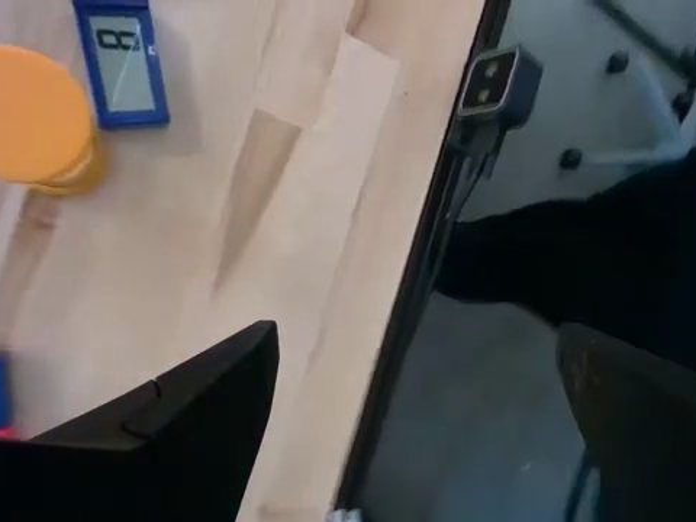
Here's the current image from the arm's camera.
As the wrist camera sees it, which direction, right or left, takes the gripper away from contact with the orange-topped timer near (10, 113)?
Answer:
Right
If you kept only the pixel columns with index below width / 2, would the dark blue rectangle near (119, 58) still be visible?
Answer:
Yes
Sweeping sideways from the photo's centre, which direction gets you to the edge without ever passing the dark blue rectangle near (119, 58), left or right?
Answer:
Right
